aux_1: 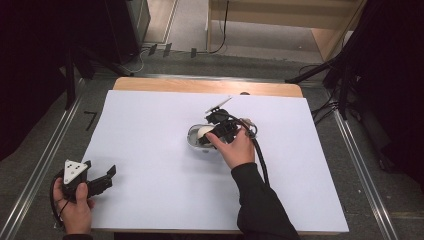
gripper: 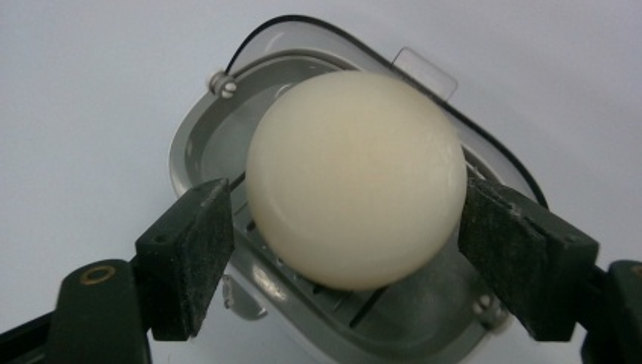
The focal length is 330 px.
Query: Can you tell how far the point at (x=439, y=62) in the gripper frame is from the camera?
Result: Approximately 15.7 cm.
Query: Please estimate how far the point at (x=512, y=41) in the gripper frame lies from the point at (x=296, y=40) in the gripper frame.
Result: Approximately 10.3 cm.
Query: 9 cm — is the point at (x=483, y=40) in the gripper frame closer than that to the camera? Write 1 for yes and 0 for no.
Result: 0
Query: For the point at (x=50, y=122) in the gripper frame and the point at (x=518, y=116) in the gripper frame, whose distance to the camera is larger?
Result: The point at (x=50, y=122) in the gripper frame.
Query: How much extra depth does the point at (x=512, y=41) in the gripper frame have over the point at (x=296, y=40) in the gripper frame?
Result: Approximately 2.9 cm.
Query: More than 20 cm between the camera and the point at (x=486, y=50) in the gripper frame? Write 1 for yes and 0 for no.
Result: 0
